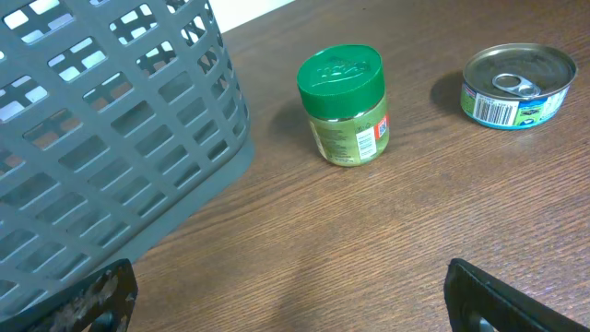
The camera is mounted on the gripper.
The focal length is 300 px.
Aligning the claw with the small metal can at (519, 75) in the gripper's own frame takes 184mm to the right and 38mm up.
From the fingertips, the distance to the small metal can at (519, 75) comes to 259mm.
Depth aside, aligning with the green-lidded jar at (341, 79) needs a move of 35mm to the right and 37mm up.
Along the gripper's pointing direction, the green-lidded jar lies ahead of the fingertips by 155mm.
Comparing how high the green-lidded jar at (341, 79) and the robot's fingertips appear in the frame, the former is higher.
